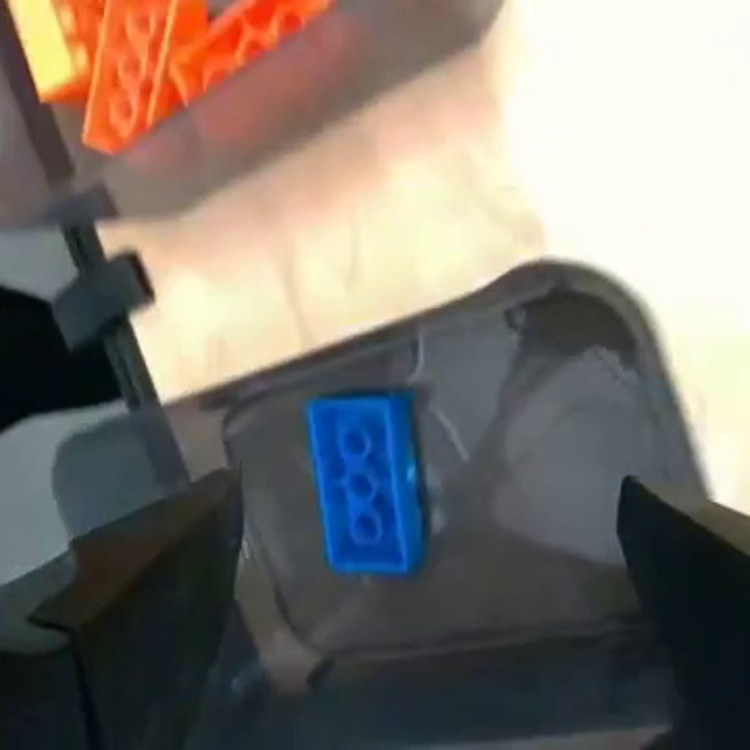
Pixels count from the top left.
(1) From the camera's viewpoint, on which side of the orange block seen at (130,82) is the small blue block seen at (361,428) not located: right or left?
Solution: left
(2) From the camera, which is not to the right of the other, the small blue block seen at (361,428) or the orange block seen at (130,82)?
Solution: the orange block
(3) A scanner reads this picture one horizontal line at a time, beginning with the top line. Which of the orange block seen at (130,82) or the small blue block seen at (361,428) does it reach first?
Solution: the orange block
